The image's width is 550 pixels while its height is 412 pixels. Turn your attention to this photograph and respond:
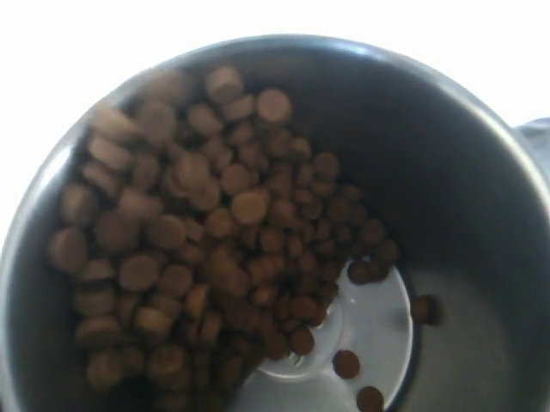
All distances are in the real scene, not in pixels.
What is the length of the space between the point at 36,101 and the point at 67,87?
0.027m

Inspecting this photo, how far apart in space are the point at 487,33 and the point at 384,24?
0.274 ft

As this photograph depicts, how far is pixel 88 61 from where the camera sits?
14.06 inches

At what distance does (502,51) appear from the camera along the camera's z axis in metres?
0.349

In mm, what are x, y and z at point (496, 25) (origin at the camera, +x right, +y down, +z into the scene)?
(185, -136, 355)

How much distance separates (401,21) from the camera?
0.370m

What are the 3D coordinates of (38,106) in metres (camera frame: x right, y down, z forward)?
(-0.191, -0.066, 0.346)

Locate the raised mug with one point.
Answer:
(481, 197)

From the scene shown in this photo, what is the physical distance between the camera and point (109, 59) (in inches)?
14.24

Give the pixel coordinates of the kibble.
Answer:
(215, 224)

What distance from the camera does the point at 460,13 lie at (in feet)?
1.197

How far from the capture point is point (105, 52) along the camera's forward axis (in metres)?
0.359

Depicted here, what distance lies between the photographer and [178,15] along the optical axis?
1.217 feet

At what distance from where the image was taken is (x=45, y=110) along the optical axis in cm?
34.9
